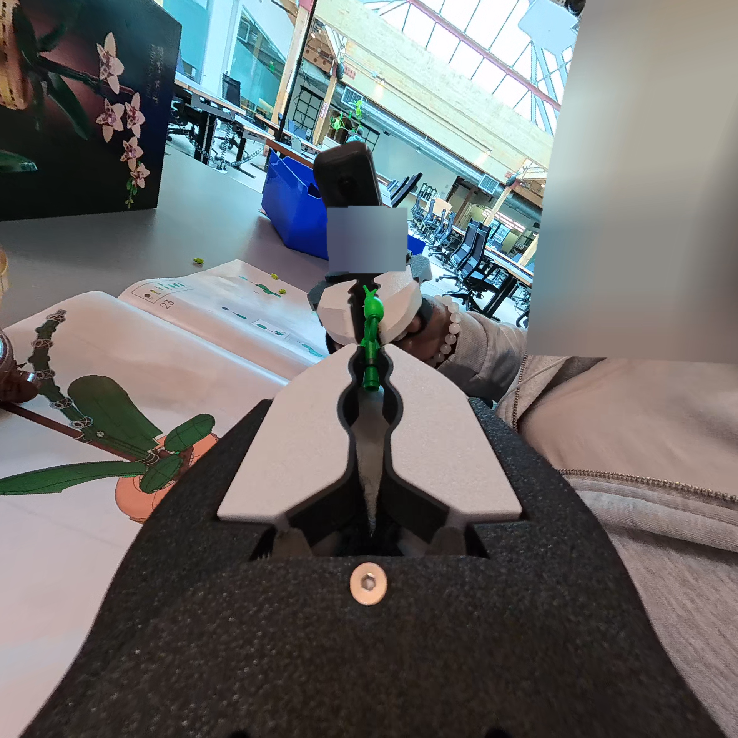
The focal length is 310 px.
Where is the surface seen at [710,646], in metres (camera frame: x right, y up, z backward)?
(0.148, -0.121, -0.135)

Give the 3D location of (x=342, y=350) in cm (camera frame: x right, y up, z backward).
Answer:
(-1.0, 0.7, -12.0)

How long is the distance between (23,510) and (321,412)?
12.4 cm

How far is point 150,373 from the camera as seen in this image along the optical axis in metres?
0.187

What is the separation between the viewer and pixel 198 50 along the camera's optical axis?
14.858ft

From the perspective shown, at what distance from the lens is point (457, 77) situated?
489.1 centimetres

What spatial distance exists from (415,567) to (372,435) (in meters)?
0.189

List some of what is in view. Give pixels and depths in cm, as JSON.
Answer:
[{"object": "instruction booklet", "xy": [120, 359], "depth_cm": 18.4}]

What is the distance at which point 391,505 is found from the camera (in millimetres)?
76

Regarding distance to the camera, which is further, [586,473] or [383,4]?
[383,4]

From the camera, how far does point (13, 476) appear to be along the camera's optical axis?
12.2cm

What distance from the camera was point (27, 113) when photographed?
8.88 inches

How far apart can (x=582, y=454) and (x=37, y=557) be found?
0.288m

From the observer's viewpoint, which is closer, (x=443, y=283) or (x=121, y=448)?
(x=121, y=448)

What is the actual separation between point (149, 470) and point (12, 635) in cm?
6.3

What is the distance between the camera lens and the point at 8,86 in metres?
0.209

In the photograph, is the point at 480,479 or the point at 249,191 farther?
the point at 249,191

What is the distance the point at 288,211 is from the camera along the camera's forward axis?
516 millimetres
